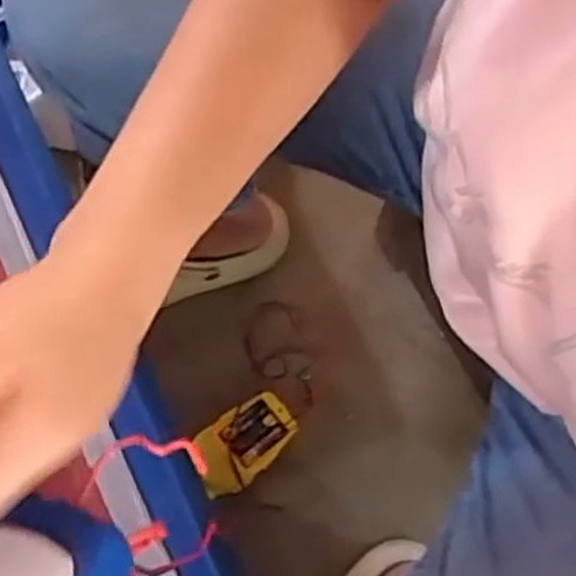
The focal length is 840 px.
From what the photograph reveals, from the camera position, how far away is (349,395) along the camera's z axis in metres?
0.83

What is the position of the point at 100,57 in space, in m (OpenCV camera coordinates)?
(-0.099, -0.121, 0.442)

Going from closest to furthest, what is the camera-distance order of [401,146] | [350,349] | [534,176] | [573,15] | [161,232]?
1. [573,15]
2. [534,176]
3. [161,232]
4. [401,146]
5. [350,349]

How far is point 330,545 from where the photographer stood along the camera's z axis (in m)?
0.78

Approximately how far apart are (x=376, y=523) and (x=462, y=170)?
58.5cm

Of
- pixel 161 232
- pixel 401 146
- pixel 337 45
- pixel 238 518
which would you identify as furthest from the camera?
pixel 238 518

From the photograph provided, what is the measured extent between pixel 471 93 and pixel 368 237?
1.975 feet

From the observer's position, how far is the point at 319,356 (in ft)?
2.74

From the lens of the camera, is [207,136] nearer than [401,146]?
Yes

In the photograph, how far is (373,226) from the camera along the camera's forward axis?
85.9 centimetres

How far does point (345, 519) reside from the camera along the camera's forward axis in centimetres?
78.8

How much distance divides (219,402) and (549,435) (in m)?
0.40

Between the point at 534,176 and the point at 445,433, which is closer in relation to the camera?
the point at 534,176

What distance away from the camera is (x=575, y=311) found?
0.28 m

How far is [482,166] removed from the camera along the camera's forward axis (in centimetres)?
26.6

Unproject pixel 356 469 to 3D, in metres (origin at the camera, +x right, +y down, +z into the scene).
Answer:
(0.065, 0.173, 0.806)

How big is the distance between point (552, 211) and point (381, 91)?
252 mm

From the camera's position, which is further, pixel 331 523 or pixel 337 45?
pixel 331 523

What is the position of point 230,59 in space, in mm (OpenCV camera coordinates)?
(-22, -86, 317)

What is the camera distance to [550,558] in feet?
1.32

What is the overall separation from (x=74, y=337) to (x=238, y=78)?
0.12m

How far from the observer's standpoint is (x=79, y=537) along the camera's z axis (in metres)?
0.26

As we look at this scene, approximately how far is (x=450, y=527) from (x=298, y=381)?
39.1 cm
